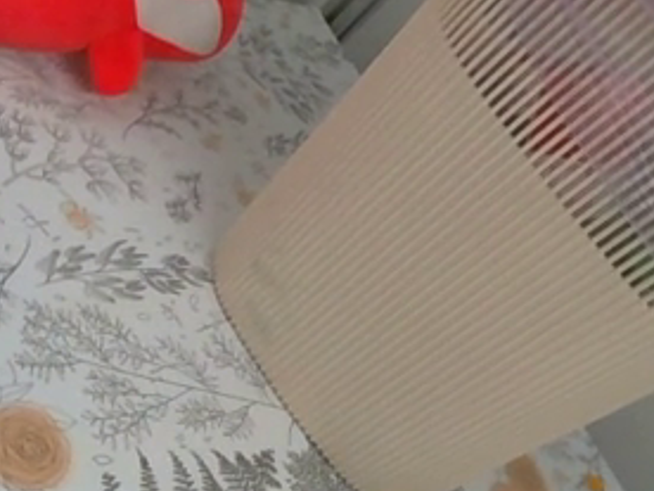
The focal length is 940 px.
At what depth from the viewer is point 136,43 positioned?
1.776 feet

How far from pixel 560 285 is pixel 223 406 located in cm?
18.2

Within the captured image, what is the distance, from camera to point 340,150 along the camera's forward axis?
1.528 ft

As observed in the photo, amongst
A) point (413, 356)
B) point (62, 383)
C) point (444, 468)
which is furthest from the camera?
point (444, 468)

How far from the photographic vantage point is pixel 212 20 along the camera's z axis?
567mm

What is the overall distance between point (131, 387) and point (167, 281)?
7.9 cm

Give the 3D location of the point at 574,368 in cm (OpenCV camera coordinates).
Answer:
(11.4, 5.7, 42.6)

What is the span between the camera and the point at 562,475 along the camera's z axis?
2.190ft

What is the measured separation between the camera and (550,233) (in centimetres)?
39.5

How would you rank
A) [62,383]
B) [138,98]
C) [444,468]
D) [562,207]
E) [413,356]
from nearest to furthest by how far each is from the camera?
1. [562,207]
2. [62,383]
3. [413,356]
4. [444,468]
5. [138,98]

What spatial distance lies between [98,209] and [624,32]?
28.3cm

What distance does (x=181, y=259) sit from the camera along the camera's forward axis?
523 millimetres

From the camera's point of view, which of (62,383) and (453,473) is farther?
(453,473)

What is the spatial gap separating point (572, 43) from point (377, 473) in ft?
0.810

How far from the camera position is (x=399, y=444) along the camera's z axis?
19.00 inches

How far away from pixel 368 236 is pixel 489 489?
0.756ft

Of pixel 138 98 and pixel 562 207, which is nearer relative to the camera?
pixel 562 207

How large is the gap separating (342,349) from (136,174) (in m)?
0.166

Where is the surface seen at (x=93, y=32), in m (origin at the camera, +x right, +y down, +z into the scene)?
(-0.130, -0.119, 0.524)

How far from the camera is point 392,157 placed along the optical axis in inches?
17.34

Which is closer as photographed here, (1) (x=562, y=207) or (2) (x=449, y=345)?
(1) (x=562, y=207)

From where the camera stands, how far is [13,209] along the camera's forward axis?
0.460 meters

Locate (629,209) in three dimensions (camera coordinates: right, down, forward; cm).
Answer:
(12.3, -1.4, 37.7)
